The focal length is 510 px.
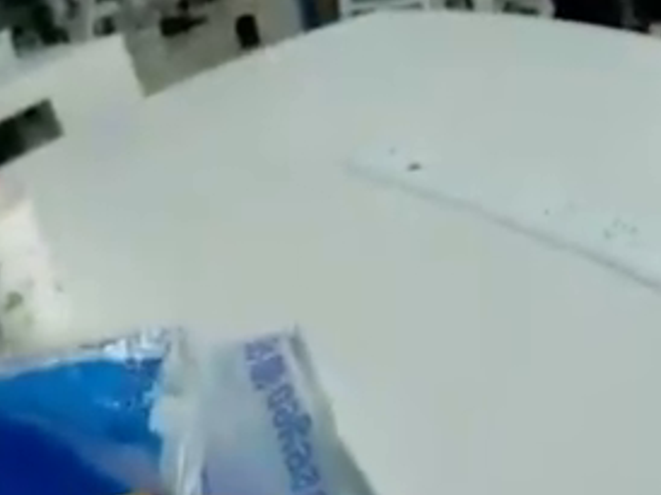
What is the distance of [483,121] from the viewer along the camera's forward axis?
0.421 m

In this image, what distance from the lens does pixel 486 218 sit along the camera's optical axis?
30.0cm

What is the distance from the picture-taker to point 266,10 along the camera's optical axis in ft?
15.246

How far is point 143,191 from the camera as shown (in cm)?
41.3

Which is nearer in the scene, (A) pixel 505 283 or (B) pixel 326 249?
(A) pixel 505 283

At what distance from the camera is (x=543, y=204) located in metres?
0.303

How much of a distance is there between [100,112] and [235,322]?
6.333ft

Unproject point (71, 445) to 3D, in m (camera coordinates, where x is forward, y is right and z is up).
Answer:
(0.122, -0.070, -0.056)

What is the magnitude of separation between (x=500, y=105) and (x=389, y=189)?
0.185 meters

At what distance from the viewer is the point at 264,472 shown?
0.161 meters

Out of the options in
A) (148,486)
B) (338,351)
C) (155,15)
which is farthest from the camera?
(155,15)

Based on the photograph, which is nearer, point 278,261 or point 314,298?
point 314,298

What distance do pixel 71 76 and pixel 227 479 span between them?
2000mm

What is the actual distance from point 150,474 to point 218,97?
1.878 ft

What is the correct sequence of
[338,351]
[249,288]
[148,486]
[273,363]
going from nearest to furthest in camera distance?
[148,486] → [273,363] → [338,351] → [249,288]

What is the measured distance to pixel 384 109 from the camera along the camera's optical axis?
18.92 inches

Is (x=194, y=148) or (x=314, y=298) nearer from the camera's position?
(x=314, y=298)

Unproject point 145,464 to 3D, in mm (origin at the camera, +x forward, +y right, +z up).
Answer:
(120, -46, -58)

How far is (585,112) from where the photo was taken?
41.5 cm

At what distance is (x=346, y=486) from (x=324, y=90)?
487 millimetres

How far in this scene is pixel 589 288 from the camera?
23.5 cm

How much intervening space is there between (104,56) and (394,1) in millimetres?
1516

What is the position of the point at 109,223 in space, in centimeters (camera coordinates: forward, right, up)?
(37.2, -17.0, 2.0)
